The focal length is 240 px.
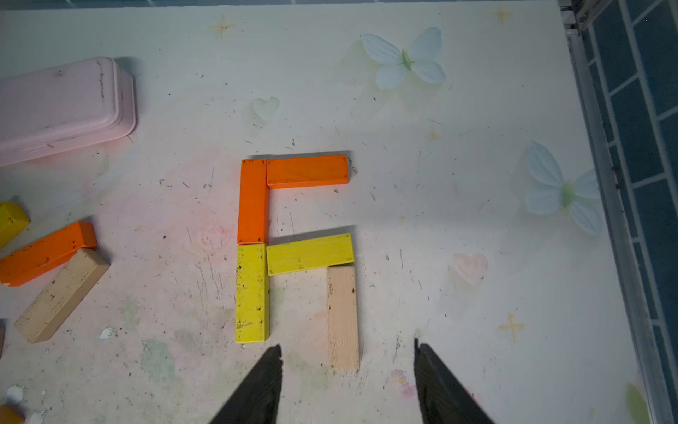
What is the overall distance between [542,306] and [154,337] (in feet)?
1.33

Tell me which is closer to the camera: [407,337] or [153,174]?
[407,337]

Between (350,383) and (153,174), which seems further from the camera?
(153,174)

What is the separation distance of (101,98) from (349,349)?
380 mm

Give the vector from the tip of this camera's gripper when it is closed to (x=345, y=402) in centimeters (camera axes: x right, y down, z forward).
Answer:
(0.3, 11.6, 13.7)

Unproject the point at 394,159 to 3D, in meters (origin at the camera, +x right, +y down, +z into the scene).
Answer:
(0.062, -0.066, 0.283)

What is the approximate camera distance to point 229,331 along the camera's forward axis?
0.25 metres

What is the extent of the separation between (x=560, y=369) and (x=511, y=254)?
110 millimetres

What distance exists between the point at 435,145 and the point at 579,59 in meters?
0.25

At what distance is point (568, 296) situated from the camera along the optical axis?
0.25 metres

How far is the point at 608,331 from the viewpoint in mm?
240

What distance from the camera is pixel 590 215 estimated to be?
0.871ft

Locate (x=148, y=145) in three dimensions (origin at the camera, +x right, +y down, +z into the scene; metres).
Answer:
(-0.241, -0.086, 0.296)

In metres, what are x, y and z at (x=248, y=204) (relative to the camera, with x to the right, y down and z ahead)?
(-0.102, -0.016, 0.261)

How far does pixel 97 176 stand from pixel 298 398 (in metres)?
0.34

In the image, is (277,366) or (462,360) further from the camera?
(462,360)

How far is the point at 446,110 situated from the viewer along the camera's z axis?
11.64 inches

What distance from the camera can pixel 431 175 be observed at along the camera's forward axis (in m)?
0.28

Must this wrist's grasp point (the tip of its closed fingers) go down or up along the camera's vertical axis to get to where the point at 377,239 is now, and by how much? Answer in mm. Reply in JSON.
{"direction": "up", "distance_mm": 30}

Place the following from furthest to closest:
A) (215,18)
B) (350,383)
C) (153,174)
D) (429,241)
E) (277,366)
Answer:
(215,18) → (153,174) → (429,241) → (350,383) → (277,366)

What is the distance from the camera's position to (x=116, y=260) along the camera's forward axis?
10.51 inches

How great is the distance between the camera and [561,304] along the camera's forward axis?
247 millimetres

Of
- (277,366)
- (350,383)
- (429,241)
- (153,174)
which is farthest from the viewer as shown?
(153,174)

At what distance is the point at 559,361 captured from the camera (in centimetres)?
23.6

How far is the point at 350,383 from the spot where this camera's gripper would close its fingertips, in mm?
173

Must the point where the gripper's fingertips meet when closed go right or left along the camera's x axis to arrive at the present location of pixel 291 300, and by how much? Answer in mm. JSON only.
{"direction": "left", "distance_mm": 55}

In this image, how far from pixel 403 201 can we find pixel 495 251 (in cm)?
11.0
